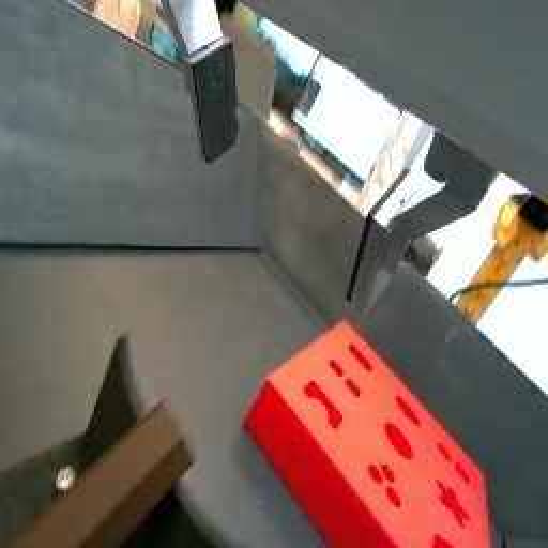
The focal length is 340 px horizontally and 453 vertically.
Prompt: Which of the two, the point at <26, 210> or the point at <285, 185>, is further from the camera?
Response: the point at <285, 185>

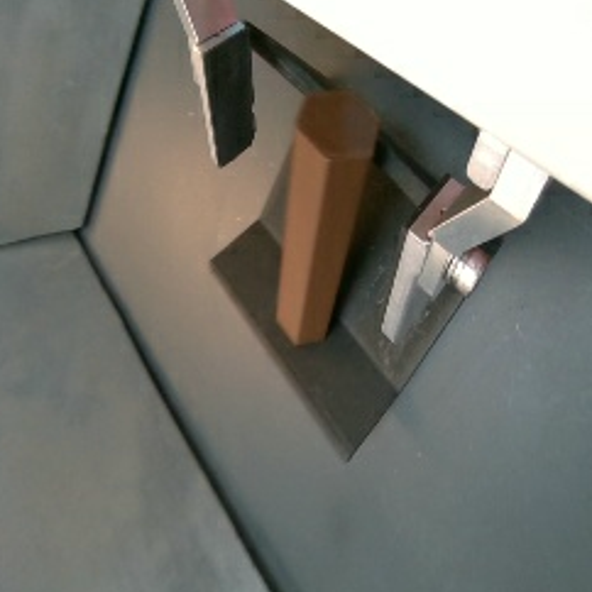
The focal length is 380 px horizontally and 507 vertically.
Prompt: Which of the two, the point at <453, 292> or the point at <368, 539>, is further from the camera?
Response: the point at <368, 539>

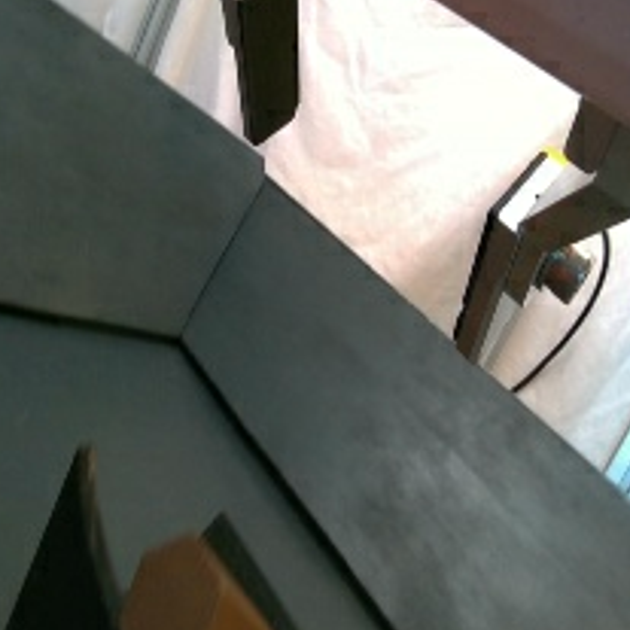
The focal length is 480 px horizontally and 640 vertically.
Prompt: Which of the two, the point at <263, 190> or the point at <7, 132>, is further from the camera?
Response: the point at <263, 190>

